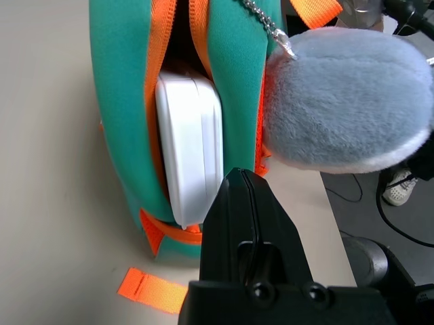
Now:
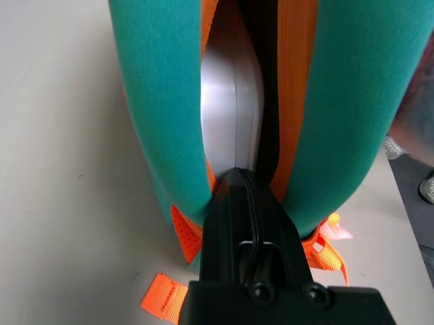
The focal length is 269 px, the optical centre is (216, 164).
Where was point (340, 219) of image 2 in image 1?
hidden
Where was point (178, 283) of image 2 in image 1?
[146, 273]
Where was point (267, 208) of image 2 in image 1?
on the gripper
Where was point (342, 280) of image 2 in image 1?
hidden
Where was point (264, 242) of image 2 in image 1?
on the gripper
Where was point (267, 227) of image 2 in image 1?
on the gripper
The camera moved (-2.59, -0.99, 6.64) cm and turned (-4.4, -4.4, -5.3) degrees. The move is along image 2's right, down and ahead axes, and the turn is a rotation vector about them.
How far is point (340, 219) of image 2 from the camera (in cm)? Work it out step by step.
Same point in image 1: hidden, so can't triangulate
Depth: about 26.3 cm
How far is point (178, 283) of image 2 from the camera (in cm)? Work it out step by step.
Same point in image 1: (146, 273)
Lens distortion: small
With the camera's turn undone = (146, 273) rotated by (4.4, 4.4, 5.3) degrees = (161, 242)
Shift in y = 242 - 283 = -41 px
Pixels from centre = 242 - 164 = 78 px
Depth = (focal length * move down - pixels from centre * move ahead) / shift = (269 * (-0.99) - 78 * 6.64) / (-41) = (-266.31 - 517.92) / (-41) = -784.23 / (-41) = 19.1 cm
